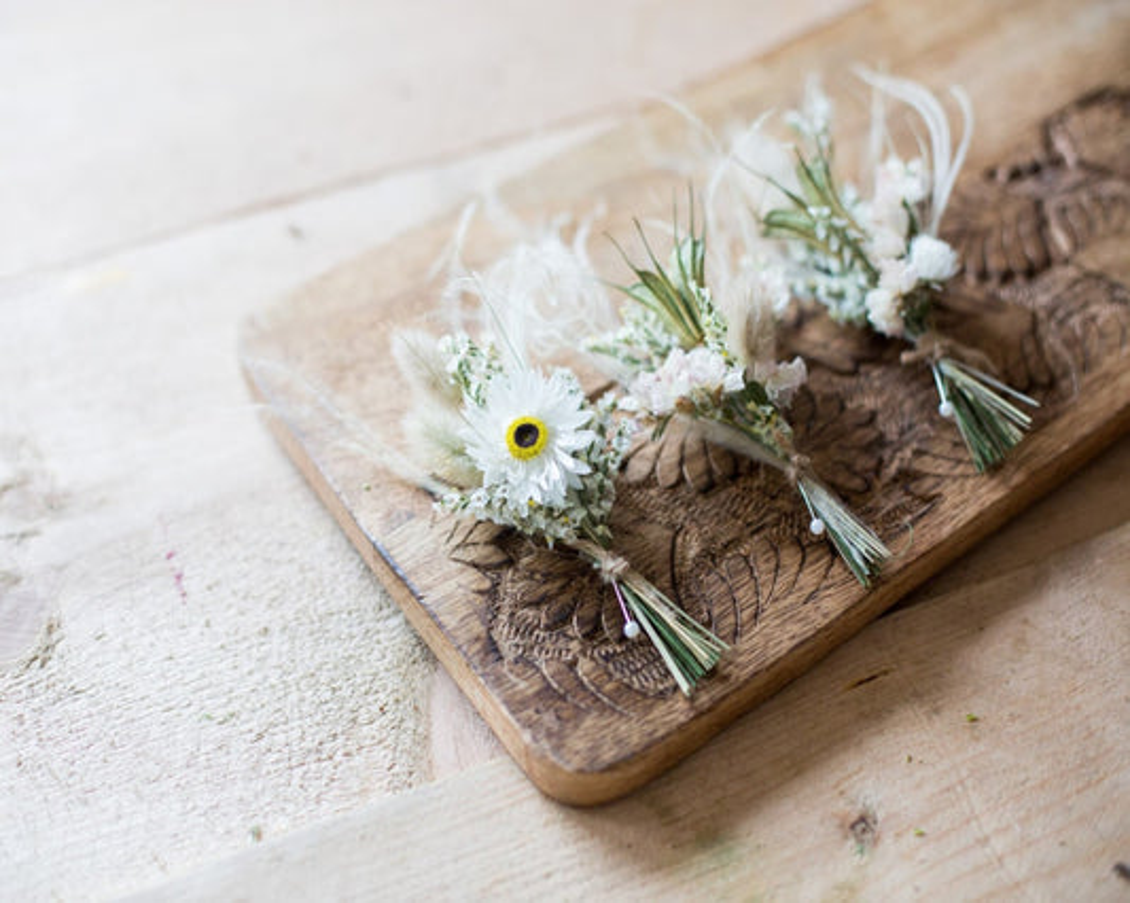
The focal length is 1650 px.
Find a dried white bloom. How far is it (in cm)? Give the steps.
Pixel: (531, 437)
Endpoints: (528, 372), (531, 503)
Span in pixels = √((531 − 528)² + (503 − 372)²) = 131 px
Physical span ≈ 3.2 cm
Depth = focal length × physical span / span in pixels = 1650 × 3.2 / 131 = 40.3 cm
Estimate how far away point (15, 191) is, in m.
0.56
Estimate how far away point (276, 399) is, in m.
0.46
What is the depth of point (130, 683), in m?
0.41
